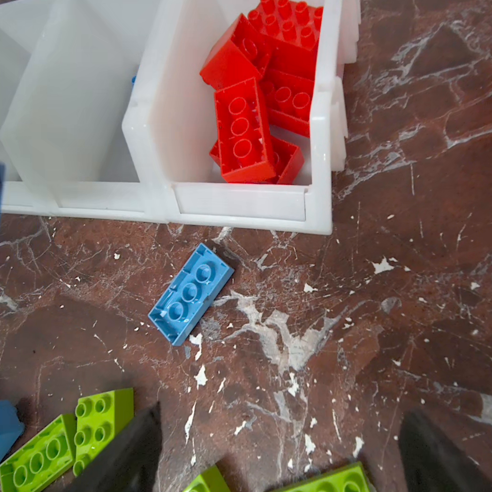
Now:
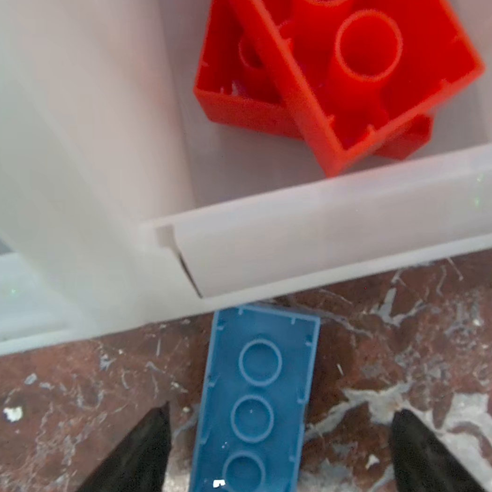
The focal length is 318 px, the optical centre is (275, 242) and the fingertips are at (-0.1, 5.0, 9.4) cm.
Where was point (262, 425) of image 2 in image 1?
[192, 296]
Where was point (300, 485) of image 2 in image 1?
[198, 324]
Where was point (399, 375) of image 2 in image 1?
[255, 292]
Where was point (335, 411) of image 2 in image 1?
[224, 298]
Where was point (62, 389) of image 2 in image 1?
[134, 252]
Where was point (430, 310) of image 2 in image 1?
[278, 268]
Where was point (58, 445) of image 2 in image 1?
[125, 273]
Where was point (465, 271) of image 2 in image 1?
[299, 256]
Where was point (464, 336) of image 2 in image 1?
[288, 285]
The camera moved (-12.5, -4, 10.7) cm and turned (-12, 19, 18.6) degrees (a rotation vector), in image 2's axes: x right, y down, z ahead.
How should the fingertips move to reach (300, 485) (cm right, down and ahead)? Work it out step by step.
In image 1: (198, 324)
Lens distortion: small
Corrected for the turn = (198, 324) rotated by (12, -19, -18.6) degrees = (104, 302)
Parallax in x = 104 - 300 = -196 px
Pixels from centre = 104 - 275 = -171 px
Depth = (focal length * move right - pixels from centre * move ahead) / parallax = (318 * (-12.5) - (-171) * 10.7) / (-196) = (-3975 - (-1829.7)) / (-196) = -2145.3 / (-196) = 10.9 cm
Right of the camera: about 0.9 cm
Down from the camera: about 7.8 cm
Offset = (right, down, depth) - fingertips = (0.9, 7.8, 10.9) - (-0.1, 5.0, 9.4) = (1.0, 2.8, 1.5) cm
Between the fingers? no
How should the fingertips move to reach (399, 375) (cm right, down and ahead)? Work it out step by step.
In image 1: (255, 292)
Lens distortion: small
Corrected for the turn = (255, 292) rotated by (12, -19, -18.6) degrees = (153, 249)
Parallax in x = 153 - 399 = -246 px
Pixels from centre = 153 - 275 = -122 px
Depth = (focal length * move right - pixels from centre * move ahead) / parallax = (318 * (-12.5) - (-122) * 10.7) / (-246) = (-3975 - (-1305.4)) / (-246) = -2669.6 / (-246) = 10.9 cm
Right of the camera: about 4.2 cm
Down from the camera: about 4.3 cm
Offset = (right, down, depth) - fingertips = (4.2, 4.3, 10.9) - (-0.1, 5.0, 9.4) = (4.3, -0.7, 1.5) cm
Between the fingers? no
